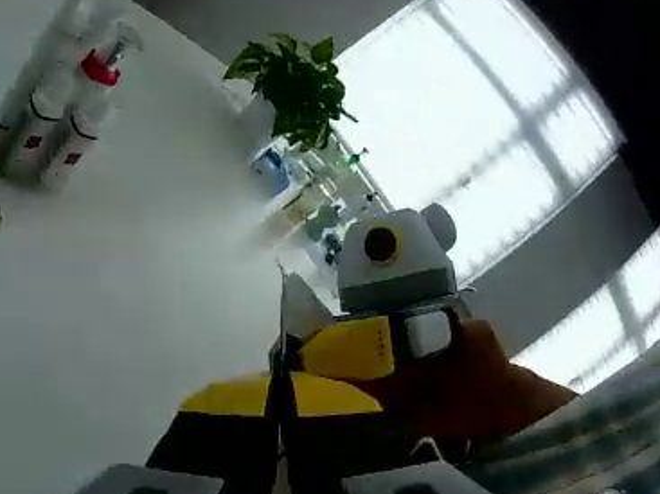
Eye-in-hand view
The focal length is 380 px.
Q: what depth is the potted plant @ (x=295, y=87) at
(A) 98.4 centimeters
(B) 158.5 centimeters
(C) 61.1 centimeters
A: (A) 98.4 centimeters
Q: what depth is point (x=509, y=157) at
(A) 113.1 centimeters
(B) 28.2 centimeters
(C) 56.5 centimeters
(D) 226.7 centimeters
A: (D) 226.7 centimeters
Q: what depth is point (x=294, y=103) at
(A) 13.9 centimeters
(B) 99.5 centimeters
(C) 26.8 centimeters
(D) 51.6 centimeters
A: (B) 99.5 centimeters
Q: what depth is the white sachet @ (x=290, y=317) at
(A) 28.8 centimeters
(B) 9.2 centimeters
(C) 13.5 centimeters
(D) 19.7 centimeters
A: (C) 13.5 centimeters
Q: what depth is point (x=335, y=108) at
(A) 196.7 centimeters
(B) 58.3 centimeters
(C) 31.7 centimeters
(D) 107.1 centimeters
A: (D) 107.1 centimeters
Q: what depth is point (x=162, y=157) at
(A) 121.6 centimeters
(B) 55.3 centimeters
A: (B) 55.3 centimeters
